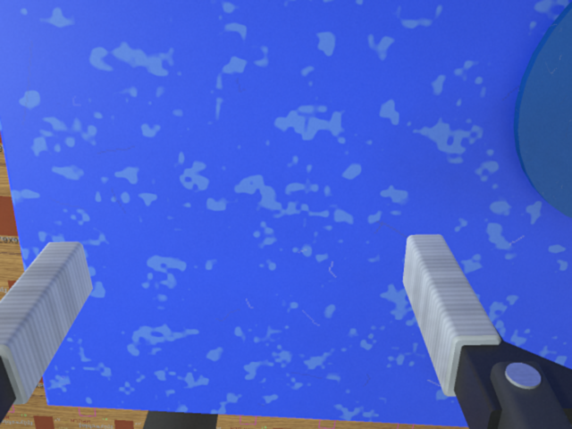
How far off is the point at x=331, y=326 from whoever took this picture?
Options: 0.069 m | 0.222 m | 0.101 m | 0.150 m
0.222 m
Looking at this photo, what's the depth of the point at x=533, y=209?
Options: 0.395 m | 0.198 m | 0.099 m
0.198 m
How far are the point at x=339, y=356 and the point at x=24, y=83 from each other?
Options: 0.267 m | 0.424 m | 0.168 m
0.168 m
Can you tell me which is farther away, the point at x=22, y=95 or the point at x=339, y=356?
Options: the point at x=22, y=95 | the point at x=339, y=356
the point at x=339, y=356
